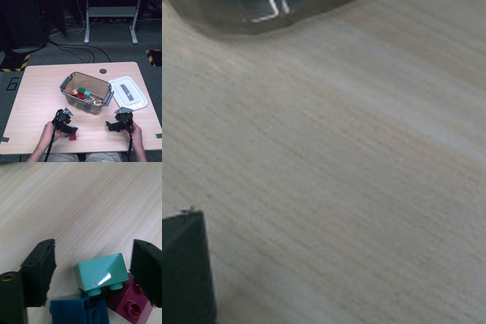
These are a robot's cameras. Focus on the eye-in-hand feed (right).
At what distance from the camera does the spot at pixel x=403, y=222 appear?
103mm
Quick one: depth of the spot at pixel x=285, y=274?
101mm
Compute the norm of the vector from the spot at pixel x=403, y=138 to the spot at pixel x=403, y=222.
22mm
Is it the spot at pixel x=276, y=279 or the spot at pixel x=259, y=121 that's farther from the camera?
The spot at pixel x=259, y=121
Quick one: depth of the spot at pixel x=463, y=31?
130mm
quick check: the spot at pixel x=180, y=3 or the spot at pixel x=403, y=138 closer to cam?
The spot at pixel x=403, y=138
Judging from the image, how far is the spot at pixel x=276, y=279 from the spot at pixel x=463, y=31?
83mm
